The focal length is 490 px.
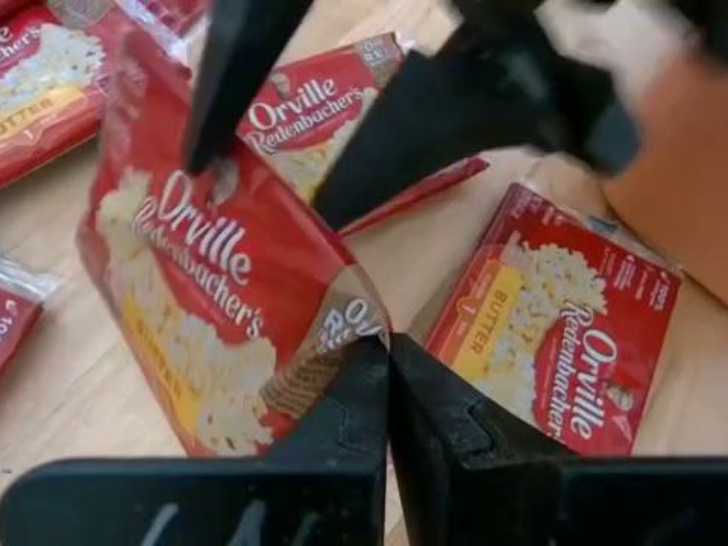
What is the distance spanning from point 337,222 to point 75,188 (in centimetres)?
15.2

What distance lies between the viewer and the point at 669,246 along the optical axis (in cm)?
27.0

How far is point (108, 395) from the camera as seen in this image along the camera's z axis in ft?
0.651

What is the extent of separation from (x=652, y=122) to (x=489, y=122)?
142mm

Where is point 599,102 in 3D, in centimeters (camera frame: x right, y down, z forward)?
(6.8, -4.9, 14.5)

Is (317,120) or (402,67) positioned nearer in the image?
(402,67)

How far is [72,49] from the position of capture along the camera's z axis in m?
0.239

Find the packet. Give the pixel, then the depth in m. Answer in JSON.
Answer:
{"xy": [217, 304], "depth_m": 0.126}

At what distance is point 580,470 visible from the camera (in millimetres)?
36

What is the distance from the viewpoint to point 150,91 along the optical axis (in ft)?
0.458

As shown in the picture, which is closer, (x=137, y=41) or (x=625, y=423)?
(x=137, y=41)

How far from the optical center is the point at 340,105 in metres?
0.267

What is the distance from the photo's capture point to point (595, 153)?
6.04 inches

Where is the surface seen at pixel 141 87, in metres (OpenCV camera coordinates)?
(-0.066, -0.055, 0.142)

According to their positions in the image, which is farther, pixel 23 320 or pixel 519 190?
pixel 519 190

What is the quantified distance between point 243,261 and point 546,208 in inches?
7.81

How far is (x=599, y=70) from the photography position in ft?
0.486

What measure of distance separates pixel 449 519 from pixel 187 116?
0.117 metres
